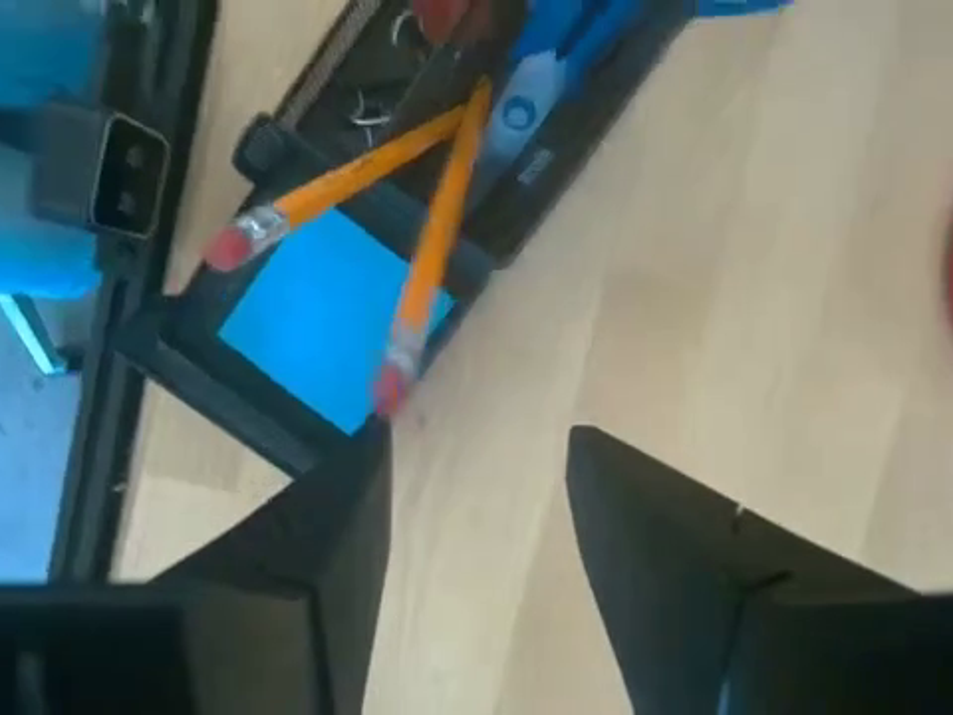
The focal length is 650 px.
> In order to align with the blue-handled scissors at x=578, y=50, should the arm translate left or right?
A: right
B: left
A
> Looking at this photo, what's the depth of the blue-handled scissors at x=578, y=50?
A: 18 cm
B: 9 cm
A
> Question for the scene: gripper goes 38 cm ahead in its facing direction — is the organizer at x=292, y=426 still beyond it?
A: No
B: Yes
A
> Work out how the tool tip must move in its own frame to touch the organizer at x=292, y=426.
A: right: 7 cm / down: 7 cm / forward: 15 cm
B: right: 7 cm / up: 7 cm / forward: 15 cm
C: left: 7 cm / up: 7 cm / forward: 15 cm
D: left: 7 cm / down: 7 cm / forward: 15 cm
D
